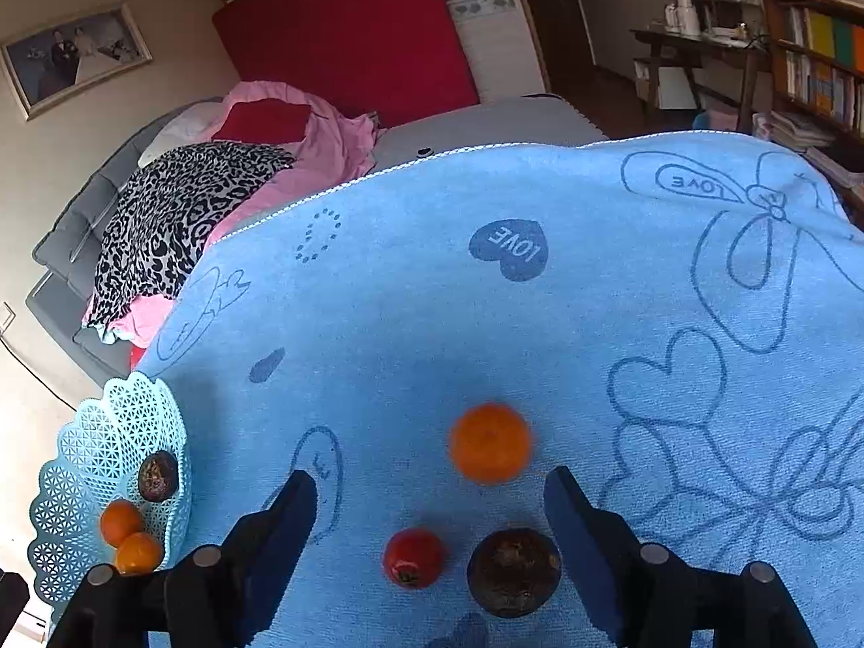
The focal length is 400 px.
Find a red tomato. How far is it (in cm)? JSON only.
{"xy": [414, 556], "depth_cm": 16.3}
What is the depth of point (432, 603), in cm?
16.6
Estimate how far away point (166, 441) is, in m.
0.273
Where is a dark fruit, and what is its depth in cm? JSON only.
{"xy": [515, 568], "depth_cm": 14.6}
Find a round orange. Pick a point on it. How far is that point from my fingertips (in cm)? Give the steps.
Where the fingertips would meet: pixel (433, 480), depth ≈ 12.9 cm
Round orange: pixel (490, 441), depth ≈ 18.2 cm
Ahead = object depth − fingertip depth = 18.2 − 12.9 = 5.3 cm
Right of the fingertips ≈ 2.7 cm
Down from the fingertips ≈ -0.3 cm
Distance = √(ahead² + right² + down²) = √(5.3² + 2.7² + (-0.3)²) = 6.0 cm
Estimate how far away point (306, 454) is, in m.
0.242
